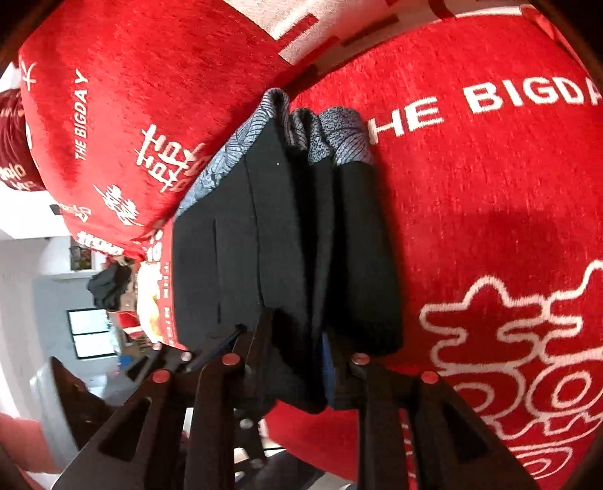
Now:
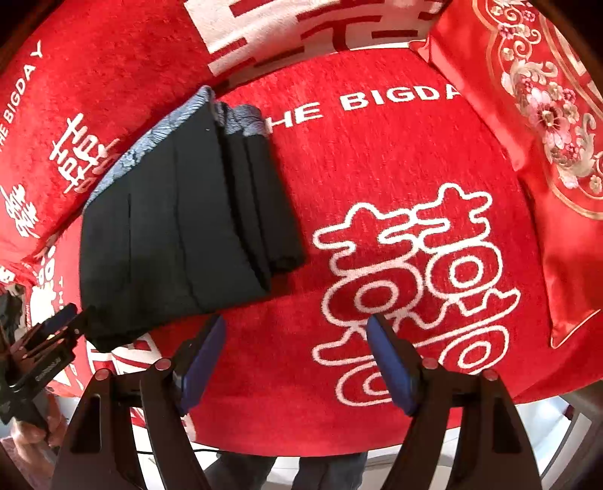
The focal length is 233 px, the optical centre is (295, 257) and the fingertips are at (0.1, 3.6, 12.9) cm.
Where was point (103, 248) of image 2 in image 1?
[194, 272]
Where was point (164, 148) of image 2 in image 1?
[239, 174]
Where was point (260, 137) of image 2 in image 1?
[358, 164]
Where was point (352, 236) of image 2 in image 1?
[466, 323]
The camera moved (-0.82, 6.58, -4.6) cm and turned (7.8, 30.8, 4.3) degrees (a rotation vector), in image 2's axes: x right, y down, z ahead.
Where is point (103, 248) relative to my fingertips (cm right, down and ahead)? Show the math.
Match in image 1: (194, 272)
Lens distortion: too large to triangulate
Depth by eye ≈ 17.5 cm
Right of the camera ≈ -19.5 cm
Down from the camera ≈ -0.9 cm
Offset = (right, down, depth) − fingertips = (-19.5, -0.9, 17.5) − (0.1, 3.6, 12.9) = (-19.6, -4.5, 4.6) cm
Between the fingers? no
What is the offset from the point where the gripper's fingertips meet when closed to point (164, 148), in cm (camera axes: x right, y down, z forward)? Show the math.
Match in image 1: (239, 174)
Lens distortion: too large to triangulate
Depth by eye ≈ 17.0 cm
Right of the camera ≈ -11.9 cm
Down from the camera ≈ -9.9 cm
Offset = (right, down, depth) − fingertips = (-11.9, -9.9, 17.0) − (0.1, 3.6, 12.9) = (-12.0, -13.5, 4.1) cm
Between the fingers? no
